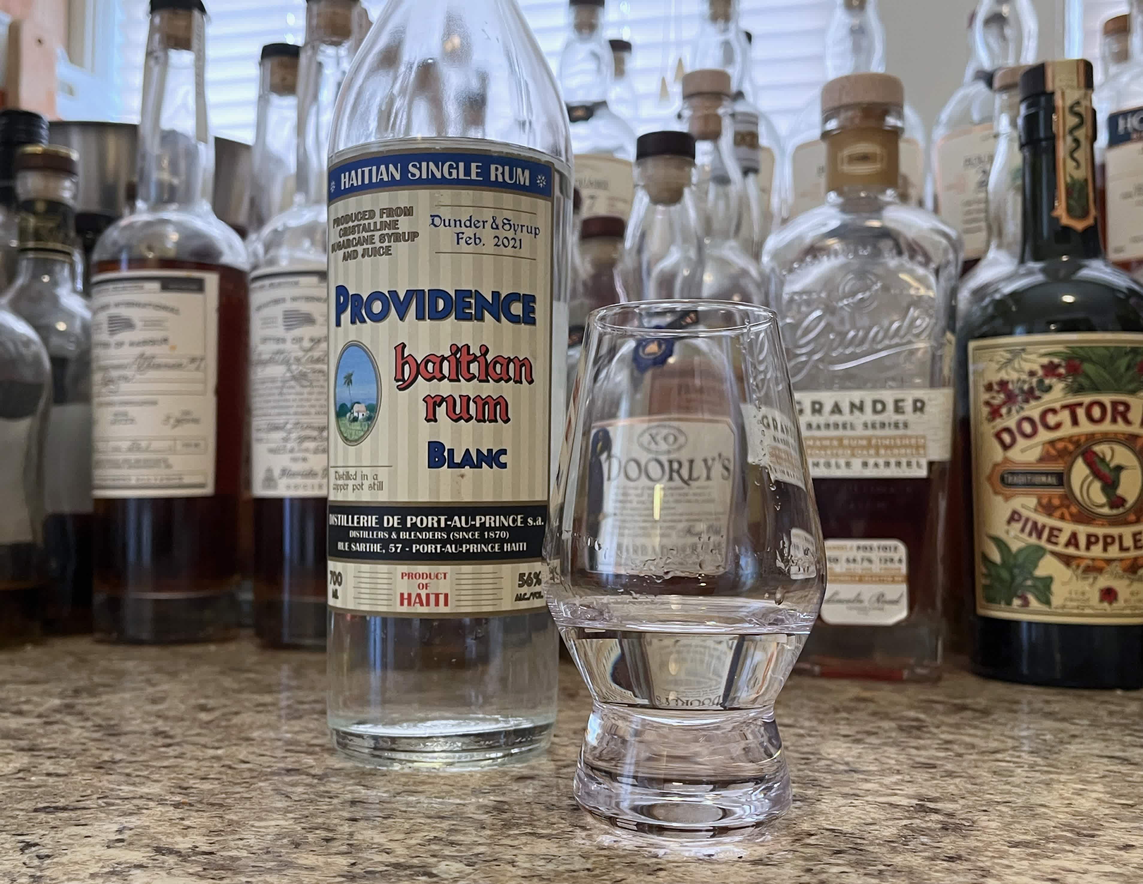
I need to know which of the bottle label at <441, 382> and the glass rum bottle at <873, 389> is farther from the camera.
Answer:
The glass rum bottle is further.
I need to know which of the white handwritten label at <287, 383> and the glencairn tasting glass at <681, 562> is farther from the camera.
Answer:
The white handwritten label is further.
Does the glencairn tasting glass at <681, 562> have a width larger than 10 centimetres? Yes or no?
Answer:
No.
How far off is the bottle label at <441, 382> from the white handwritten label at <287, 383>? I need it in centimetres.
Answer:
That's roughly 20.5 centimetres.
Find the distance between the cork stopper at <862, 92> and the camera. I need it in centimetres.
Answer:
Roughly 58.3 centimetres from the viewpoint.
